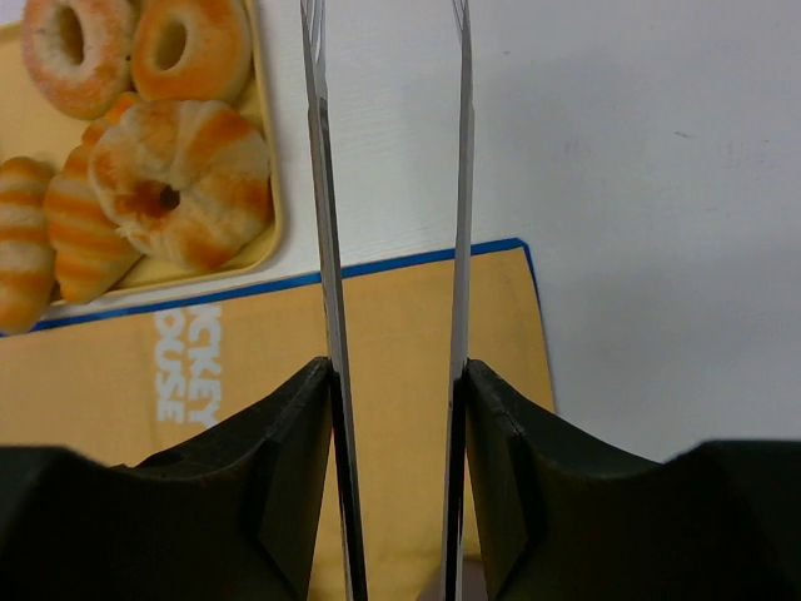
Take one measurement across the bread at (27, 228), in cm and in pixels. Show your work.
Actual size ≈ 12.9 cm
Edge pixels: (27, 158), (27, 331)
Size in the image = 331 − 158 = 173 px
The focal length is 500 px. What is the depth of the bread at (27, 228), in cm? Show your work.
Depth = focal length × actual size / size in the image = 500 × 12.9 / 173 = 37.3 cm
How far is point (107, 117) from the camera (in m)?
0.343
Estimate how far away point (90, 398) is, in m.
0.378
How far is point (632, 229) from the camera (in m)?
0.306
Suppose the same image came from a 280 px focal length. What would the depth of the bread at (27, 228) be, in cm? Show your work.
Depth = focal length × actual size / size in the image = 280 × 12.9 / 173 = 20.9 cm
